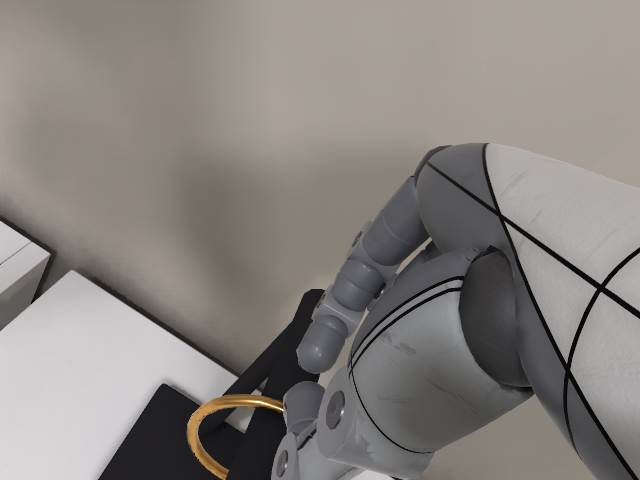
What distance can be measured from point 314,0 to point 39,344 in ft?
0.987

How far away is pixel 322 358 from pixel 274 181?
7.68 inches

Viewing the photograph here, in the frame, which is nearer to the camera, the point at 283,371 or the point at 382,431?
the point at 382,431

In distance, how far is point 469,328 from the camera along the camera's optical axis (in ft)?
0.275

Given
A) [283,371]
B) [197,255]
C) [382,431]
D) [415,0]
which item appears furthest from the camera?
[197,255]

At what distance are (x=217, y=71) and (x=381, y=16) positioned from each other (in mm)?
109

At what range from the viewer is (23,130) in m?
0.376

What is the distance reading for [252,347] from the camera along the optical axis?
17.34 inches

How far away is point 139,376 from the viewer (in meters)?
0.384

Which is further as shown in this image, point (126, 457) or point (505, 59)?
point (126, 457)

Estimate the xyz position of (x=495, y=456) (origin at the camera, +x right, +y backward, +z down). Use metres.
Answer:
(0.157, -0.441, 0.193)

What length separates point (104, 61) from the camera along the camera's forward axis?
1.086 ft

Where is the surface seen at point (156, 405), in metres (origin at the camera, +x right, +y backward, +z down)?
(-0.120, -0.364, 0.122)

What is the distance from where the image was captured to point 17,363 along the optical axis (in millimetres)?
340

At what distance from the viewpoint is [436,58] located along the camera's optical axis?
0.929 feet

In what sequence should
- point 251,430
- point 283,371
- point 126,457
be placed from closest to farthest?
point 251,430, point 283,371, point 126,457

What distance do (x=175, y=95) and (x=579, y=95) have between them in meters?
0.249

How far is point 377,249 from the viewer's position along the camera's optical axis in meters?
0.169

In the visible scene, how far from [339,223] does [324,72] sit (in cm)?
10.5

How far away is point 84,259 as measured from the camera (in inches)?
17.00

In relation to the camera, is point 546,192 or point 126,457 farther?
point 126,457

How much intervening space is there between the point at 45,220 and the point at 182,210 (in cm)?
13.3

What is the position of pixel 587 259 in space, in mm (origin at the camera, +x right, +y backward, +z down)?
(37, -68, 3)
